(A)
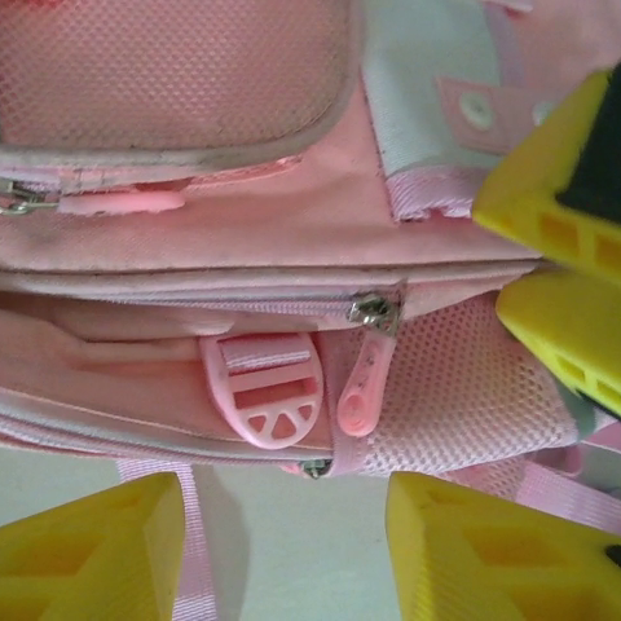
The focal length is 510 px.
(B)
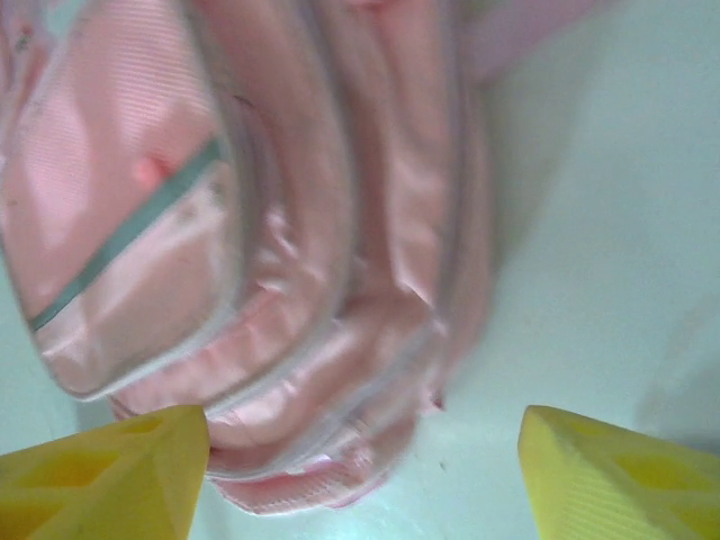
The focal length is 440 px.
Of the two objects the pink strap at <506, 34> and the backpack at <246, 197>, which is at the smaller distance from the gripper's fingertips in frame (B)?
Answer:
backpack
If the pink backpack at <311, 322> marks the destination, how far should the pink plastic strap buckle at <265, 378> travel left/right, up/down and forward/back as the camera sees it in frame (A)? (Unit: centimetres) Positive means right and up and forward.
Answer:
[+1.3, +1.5, +0.7]
